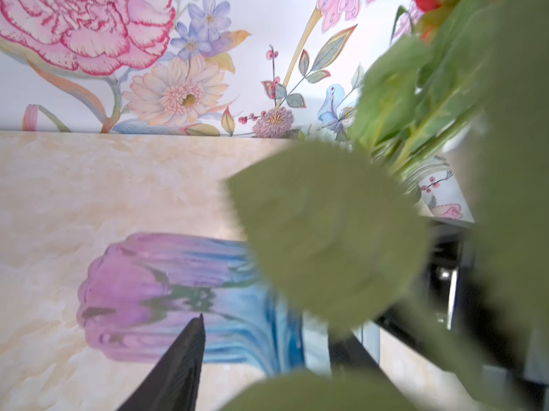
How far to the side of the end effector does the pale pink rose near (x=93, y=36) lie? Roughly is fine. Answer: Left 18 centimeters
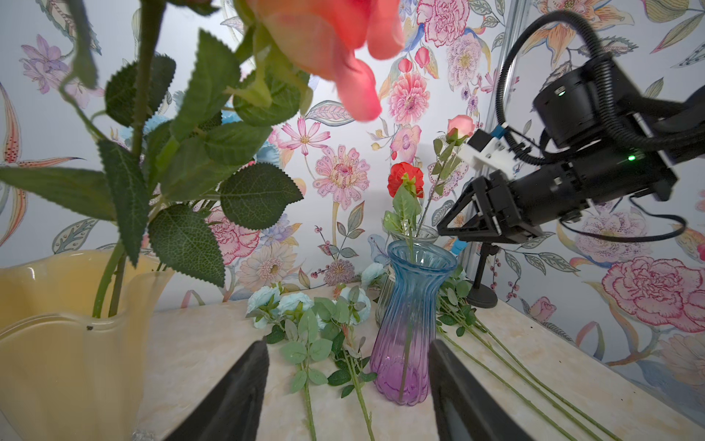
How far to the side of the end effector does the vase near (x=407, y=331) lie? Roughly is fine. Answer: Right 9 centimeters
